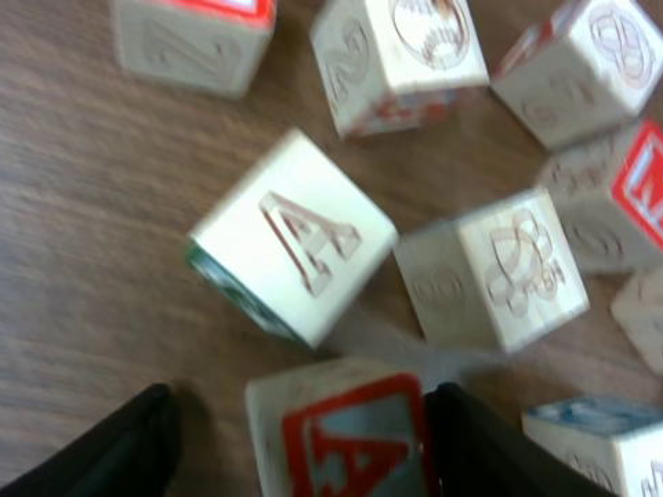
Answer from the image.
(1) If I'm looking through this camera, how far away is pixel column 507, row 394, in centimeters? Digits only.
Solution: 13.8
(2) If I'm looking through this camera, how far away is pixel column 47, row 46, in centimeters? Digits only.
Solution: 10.5
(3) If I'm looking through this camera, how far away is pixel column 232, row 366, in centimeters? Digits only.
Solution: 11.0
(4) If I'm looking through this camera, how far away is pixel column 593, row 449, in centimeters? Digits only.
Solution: 11.6
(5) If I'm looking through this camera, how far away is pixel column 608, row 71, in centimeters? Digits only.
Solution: 12.6
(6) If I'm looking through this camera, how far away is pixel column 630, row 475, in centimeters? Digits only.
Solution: 11.3
